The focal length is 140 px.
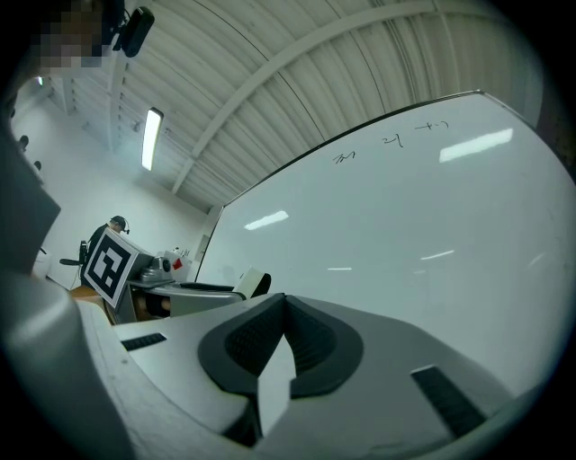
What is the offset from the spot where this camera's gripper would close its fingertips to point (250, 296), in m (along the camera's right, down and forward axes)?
(-0.037, 0.026, 0.039)

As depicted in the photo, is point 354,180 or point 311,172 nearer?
point 354,180

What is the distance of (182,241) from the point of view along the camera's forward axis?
2.218 metres

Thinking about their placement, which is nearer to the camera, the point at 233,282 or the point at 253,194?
the point at 233,282

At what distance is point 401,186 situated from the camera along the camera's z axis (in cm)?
17.8

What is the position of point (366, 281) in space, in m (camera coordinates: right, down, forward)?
(0.104, 0.070, 0.160)

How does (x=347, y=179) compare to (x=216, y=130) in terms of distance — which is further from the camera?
(x=216, y=130)

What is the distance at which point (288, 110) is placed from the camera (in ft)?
3.738

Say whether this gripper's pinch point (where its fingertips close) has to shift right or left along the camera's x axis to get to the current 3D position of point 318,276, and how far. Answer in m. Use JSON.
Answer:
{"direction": "right", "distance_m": 0.055}

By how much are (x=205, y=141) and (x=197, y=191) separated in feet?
4.657

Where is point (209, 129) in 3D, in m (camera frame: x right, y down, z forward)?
(-0.875, -1.106, 1.182)

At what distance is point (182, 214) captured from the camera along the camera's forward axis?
231.0cm

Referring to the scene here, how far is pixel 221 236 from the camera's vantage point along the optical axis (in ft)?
1.820

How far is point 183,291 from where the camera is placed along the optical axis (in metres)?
0.110

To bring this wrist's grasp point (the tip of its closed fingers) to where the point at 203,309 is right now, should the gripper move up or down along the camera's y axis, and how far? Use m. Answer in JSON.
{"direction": "down", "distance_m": 0.024}

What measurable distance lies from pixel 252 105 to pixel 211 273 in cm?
158.7

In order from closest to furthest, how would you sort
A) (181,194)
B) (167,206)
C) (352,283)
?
(352,283), (167,206), (181,194)

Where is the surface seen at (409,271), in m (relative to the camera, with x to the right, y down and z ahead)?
(0.148, 0.052, 0.130)

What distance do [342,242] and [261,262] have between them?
19.2 centimetres

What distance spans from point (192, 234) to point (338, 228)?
9.707ft

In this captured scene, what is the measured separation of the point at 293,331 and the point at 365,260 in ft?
0.462

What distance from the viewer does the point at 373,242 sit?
0.580ft

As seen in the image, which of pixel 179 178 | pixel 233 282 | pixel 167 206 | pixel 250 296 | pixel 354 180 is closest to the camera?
pixel 250 296

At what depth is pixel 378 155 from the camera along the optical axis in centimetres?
23.0

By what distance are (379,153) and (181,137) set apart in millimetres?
2241

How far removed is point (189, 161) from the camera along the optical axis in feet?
5.168

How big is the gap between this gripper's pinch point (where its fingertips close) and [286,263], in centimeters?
15.9
